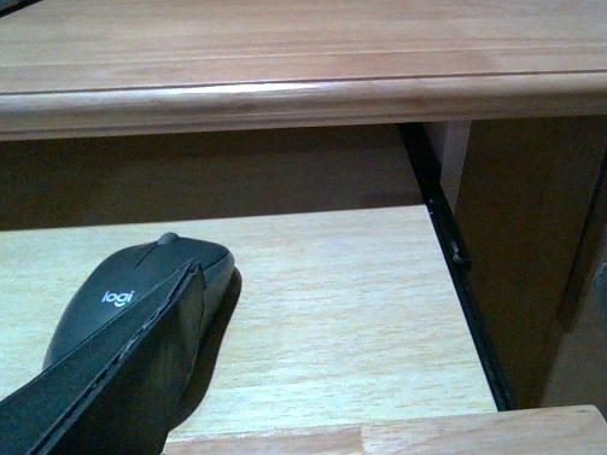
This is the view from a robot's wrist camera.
Please report the left/right offset of the mouse from the gripper. Report lengths in cm. Answer: left by 9.9
Based on the wrist camera, what up or down move of the end effector aligns it with the mouse (cm)? Answer: down by 5.9
What's the along-axis gap between the gripper tips and the mouse (cm)? Leave out the unit. Answer: 6.2
